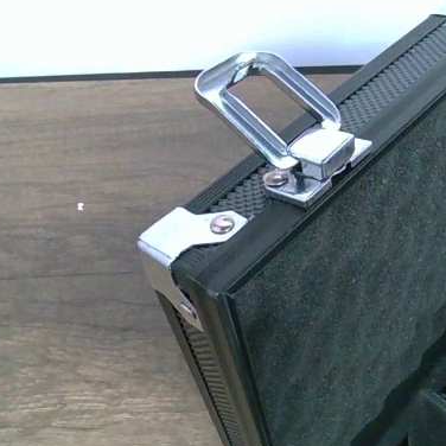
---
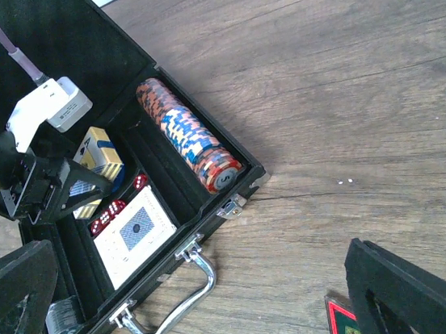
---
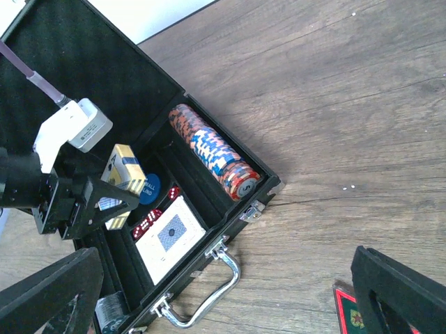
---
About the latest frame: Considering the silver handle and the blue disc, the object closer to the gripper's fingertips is the silver handle.
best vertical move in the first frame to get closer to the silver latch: up
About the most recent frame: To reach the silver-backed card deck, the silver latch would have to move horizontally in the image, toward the left.
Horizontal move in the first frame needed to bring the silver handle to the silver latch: right.
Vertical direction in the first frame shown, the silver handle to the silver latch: down.
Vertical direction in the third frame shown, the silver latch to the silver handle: down.
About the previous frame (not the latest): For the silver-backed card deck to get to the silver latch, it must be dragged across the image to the right.
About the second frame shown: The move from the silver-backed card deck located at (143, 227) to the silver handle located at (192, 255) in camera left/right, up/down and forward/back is 0.050 m to the right, 0.017 m down and 0.037 m back.
